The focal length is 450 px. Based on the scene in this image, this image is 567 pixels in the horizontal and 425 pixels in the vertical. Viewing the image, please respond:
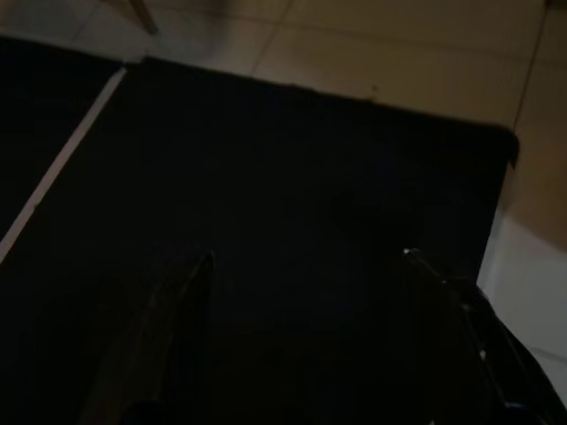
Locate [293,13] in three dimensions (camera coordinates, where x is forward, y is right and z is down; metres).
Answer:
(1.080, 0.024, -0.472)

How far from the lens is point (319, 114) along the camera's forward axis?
92.8 cm

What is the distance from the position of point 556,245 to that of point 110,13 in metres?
1.189

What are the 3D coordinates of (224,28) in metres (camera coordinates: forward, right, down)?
(1.099, -0.142, -0.445)

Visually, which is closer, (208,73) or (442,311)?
(442,311)

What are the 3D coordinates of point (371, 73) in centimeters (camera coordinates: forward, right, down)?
(95.3, 18.4, -29.1)

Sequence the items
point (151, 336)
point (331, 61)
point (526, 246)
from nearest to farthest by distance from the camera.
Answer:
point (151, 336)
point (526, 246)
point (331, 61)

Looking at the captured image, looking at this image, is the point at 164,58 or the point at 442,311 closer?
the point at 442,311

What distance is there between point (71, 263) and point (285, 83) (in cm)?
57.1

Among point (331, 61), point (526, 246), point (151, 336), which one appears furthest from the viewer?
point (331, 61)

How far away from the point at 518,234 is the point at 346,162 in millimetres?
328

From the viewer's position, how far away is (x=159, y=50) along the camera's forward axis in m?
1.107

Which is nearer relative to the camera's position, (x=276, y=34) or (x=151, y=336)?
(x=151, y=336)

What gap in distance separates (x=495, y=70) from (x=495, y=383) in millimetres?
979

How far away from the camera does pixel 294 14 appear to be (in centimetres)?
107.6

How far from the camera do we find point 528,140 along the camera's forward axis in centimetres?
83.8

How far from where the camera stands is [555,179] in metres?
0.802

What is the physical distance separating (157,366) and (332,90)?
93.1 cm

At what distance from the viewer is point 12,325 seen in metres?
0.841

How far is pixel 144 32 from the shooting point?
115.0 centimetres

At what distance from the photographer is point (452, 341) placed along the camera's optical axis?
0.080m

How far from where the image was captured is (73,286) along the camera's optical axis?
85.2 cm

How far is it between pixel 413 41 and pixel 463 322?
3.299ft
